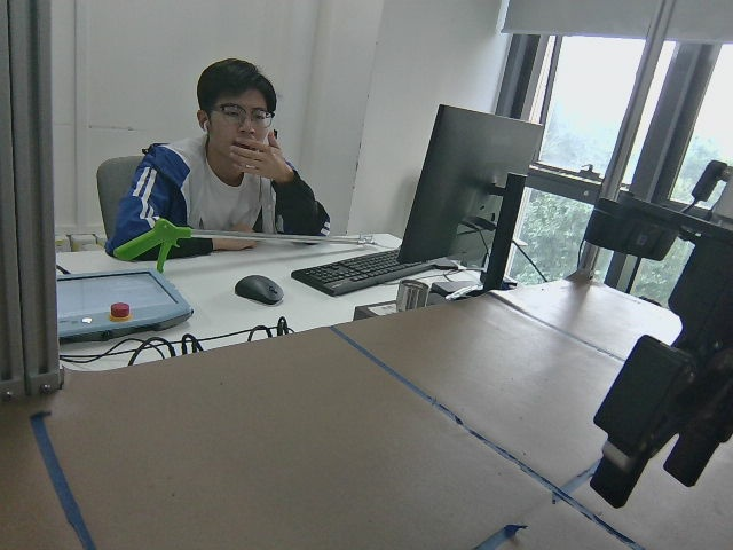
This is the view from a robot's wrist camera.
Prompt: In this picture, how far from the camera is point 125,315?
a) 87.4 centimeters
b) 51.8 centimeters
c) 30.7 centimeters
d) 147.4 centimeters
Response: a) 87.4 centimeters

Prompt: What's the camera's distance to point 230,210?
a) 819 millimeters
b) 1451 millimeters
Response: b) 1451 millimeters

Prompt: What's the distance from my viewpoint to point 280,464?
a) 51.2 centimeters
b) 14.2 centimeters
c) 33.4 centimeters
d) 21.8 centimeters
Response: a) 51.2 centimeters

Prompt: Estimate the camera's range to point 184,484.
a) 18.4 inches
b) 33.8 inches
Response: a) 18.4 inches

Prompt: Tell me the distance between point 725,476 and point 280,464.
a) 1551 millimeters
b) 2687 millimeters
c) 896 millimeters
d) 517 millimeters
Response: d) 517 millimeters

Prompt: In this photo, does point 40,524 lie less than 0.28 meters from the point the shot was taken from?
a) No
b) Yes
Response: a) No

